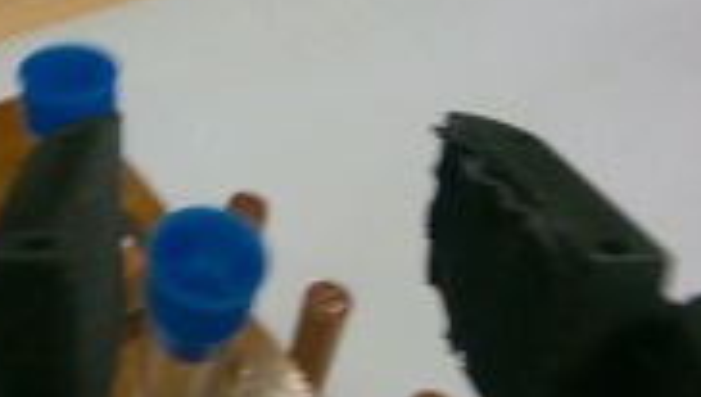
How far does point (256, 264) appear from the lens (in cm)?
11.3

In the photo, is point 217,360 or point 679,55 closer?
point 217,360

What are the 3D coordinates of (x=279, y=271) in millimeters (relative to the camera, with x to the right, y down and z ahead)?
(-23, 23, 267)

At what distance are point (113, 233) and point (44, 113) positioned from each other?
4.3cm

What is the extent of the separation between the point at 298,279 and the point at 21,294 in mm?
196

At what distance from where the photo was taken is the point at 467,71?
0.359 metres

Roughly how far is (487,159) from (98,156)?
0.141 feet

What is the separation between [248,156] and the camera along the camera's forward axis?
0.299 metres

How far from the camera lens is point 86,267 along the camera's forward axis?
3.12 inches

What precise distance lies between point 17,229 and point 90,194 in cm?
1.1

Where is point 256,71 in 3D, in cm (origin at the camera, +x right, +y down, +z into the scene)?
(-3.8, -5.1, 33.3)

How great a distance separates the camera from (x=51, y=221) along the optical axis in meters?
0.077

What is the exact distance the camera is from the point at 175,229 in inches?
3.91

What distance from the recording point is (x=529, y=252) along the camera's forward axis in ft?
0.271

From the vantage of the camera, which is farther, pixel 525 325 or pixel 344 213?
pixel 344 213

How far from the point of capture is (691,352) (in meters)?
0.072
